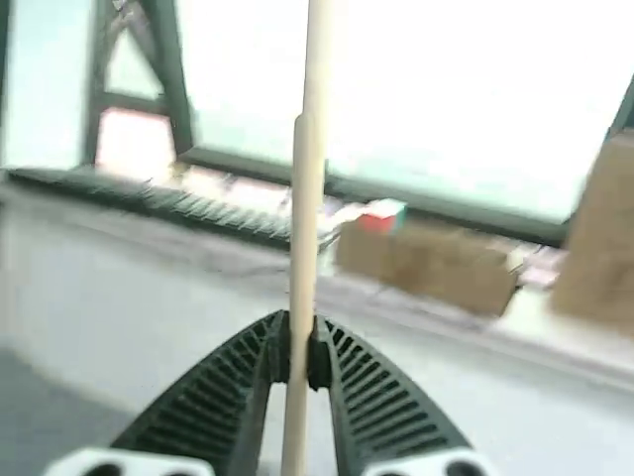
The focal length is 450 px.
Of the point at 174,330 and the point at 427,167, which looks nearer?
the point at 174,330

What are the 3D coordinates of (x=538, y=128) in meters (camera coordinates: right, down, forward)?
(0.310, -0.163, 0.665)

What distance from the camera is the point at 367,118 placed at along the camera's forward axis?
2.507ft

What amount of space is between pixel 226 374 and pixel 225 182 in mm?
850

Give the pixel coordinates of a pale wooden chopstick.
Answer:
[310,178]

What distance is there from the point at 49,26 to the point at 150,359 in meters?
0.522

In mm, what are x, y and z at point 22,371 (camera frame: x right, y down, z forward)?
(-449, 194, 653)

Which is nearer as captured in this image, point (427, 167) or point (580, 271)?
point (580, 271)

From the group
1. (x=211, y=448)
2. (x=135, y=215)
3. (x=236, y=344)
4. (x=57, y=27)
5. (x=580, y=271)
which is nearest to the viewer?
(x=211, y=448)

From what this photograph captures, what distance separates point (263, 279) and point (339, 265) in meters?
0.091

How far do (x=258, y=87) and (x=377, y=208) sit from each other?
45.6cm

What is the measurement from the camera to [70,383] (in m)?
0.648

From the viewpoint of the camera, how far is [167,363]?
0.599 m

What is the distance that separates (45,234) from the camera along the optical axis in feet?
2.130

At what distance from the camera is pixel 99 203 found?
591 mm

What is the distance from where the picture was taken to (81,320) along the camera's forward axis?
0.647m

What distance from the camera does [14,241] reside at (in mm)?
677

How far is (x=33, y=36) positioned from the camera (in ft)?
2.162
